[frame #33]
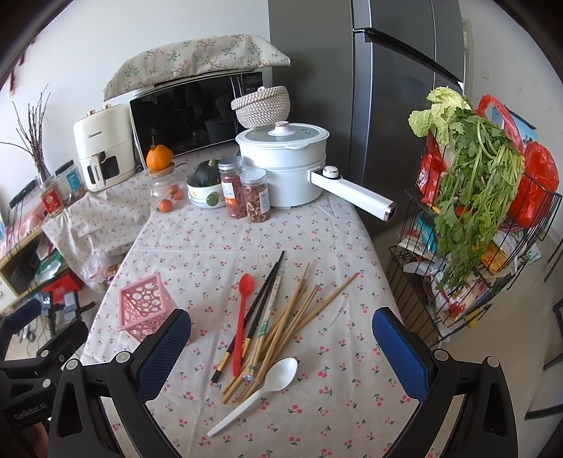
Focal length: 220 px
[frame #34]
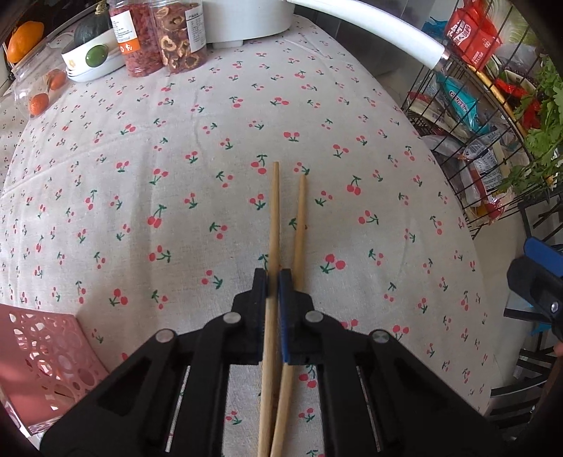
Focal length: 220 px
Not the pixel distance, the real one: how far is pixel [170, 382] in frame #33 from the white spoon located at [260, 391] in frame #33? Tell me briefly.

Close to 13.9 cm.

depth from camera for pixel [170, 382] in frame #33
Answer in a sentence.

Pixel [170, 382] in frame #33 sits about 24.5 cm away.

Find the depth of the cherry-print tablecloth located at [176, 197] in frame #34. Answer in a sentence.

The depth is 14.4 cm.

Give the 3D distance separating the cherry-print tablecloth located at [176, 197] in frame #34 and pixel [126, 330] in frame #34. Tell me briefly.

~10.2 cm

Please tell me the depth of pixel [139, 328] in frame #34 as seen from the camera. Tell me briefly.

Estimated at 11.0 cm.

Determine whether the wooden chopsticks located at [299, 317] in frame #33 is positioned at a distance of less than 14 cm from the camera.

no

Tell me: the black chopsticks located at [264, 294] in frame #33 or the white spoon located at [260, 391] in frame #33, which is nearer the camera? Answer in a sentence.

The nearer one is the white spoon.

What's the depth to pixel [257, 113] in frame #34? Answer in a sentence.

I'd say 17.8 cm.

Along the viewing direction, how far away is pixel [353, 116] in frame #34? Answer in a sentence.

Its depth is about 18.8 cm.

